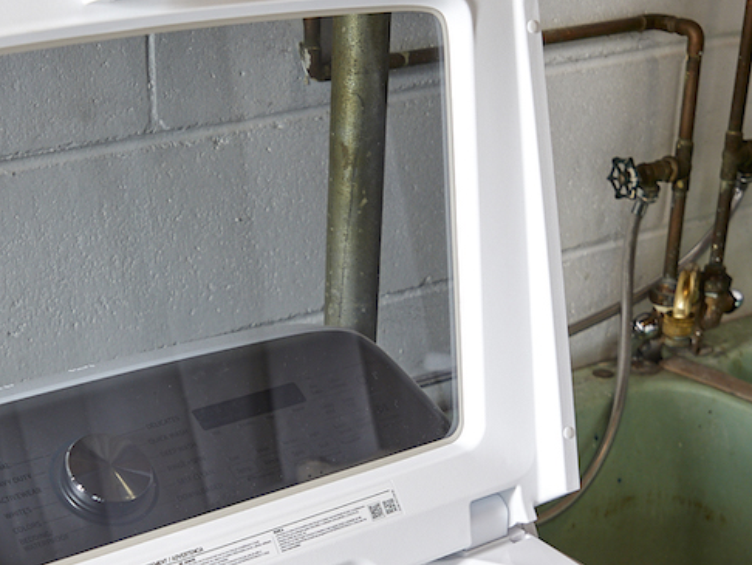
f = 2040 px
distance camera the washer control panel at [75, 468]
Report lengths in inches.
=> ~51.3 in
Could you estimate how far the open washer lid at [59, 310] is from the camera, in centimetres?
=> ~129.4 cm
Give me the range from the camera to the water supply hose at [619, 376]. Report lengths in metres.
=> ~1.930 m
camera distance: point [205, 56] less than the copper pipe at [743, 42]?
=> yes
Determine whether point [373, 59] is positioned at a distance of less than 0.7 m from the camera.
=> no
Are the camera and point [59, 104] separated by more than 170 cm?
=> no
